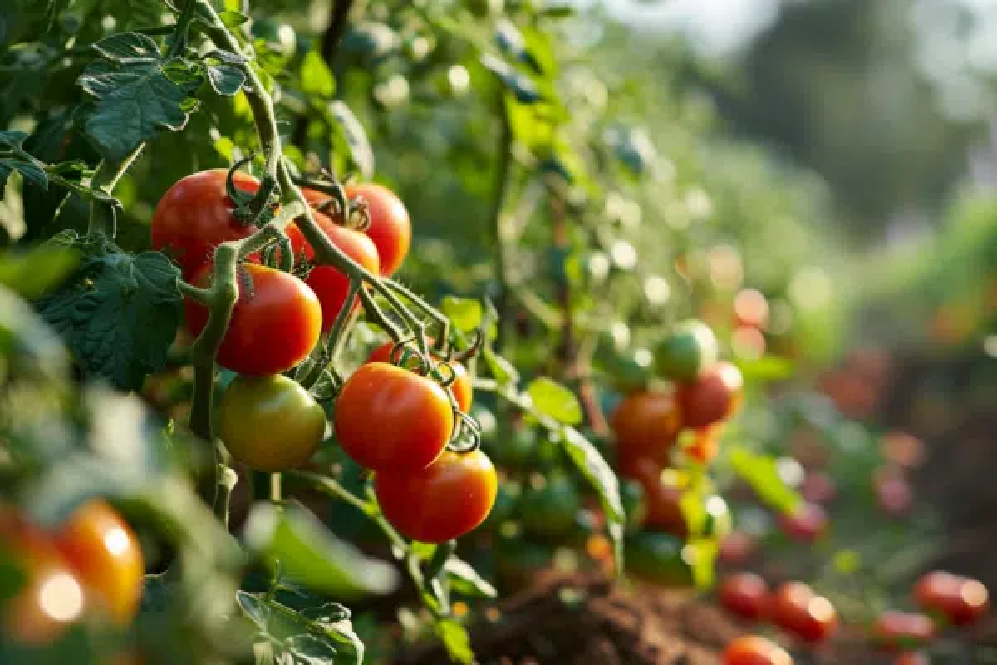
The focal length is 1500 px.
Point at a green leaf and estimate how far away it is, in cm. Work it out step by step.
Pixel: (314, 554)
Edges: (246, 519), (391, 591)
Size in the image = √((391 − 246)² + (591 − 519)²) = 162 px
Physical size ≈ 5.8 cm
Depth = focal length × physical size ÷ size in the image = 1500 × 5.8 ÷ 162 = 53.7 cm
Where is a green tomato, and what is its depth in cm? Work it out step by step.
Pixel: (685, 351)
Edges: (658, 373), (712, 331)
Size in the image = √((712 − 658)² + (373 − 331)²) = 68 px
Physical size ≈ 5.5 cm
Depth = focal length × physical size ÷ size in the image = 1500 × 5.5 ÷ 68 = 121.3 cm
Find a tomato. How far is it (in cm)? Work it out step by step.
Pixel: (263, 321)
Edges: (186, 318), (321, 323)
Size in the image = √((321 − 186)² + (323 − 318)²) = 135 px
Physical size ≈ 6.5 cm
Depth = focal length × physical size ÷ size in the image = 1500 × 6.5 ÷ 135 = 72.2 cm
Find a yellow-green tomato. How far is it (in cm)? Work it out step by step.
Pixel: (270, 423)
Edges: (220, 404), (321, 441)
Size in the image = √((321 − 220)² + (441 − 404)²) = 108 px
Physical size ≈ 5.4 cm
Depth = focal length × physical size ÷ size in the image = 1500 × 5.4 ÷ 108 = 75.0 cm
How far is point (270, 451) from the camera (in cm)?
74.7
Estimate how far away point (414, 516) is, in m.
0.79
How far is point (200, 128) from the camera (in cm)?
87.4
